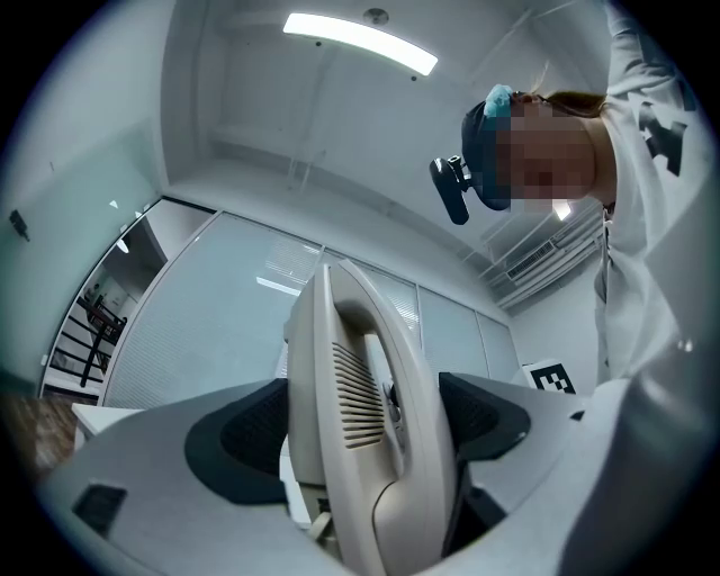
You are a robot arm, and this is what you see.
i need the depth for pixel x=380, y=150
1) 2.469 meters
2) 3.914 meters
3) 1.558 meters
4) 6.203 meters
3) 1.558 meters
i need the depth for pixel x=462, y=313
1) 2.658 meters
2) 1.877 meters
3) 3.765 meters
2) 1.877 meters
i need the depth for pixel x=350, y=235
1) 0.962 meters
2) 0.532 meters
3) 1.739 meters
3) 1.739 meters
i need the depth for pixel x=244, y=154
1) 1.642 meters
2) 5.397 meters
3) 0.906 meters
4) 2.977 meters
1) 1.642 meters
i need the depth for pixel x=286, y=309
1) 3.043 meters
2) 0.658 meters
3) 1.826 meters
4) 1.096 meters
4) 1.096 meters
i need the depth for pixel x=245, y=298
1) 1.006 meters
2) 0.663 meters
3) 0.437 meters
1) 1.006 meters
